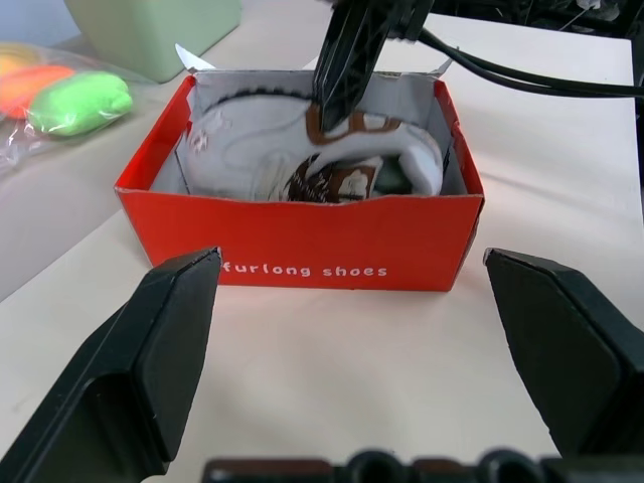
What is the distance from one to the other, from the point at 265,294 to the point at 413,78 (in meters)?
0.182

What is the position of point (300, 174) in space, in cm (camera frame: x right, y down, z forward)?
(-1.3, -3.9, 22.9)

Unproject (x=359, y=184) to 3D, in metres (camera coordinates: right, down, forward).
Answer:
(0.020, -0.032, 0.220)

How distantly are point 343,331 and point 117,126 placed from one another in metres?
0.318

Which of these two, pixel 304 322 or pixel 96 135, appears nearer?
pixel 304 322

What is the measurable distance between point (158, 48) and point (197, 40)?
7.6 centimetres

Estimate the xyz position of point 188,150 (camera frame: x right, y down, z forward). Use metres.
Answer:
(-0.085, -0.059, 0.253)

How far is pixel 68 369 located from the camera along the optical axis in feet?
0.192

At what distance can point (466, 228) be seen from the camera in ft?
0.647

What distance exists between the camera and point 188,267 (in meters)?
0.081

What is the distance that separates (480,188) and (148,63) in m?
0.400

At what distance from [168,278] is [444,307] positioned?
0.632 ft

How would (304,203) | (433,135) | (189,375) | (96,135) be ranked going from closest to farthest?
(189,375), (304,203), (433,135), (96,135)

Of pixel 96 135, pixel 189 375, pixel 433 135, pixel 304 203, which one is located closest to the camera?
pixel 189 375

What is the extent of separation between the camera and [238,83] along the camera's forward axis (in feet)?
0.911

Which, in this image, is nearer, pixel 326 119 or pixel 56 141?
pixel 326 119

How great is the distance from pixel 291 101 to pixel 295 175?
0.061m

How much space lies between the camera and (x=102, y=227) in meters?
0.288

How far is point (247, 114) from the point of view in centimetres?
25.5

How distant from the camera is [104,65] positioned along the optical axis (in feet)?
1.477

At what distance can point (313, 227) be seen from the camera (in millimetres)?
199

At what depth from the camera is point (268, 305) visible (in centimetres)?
23.8
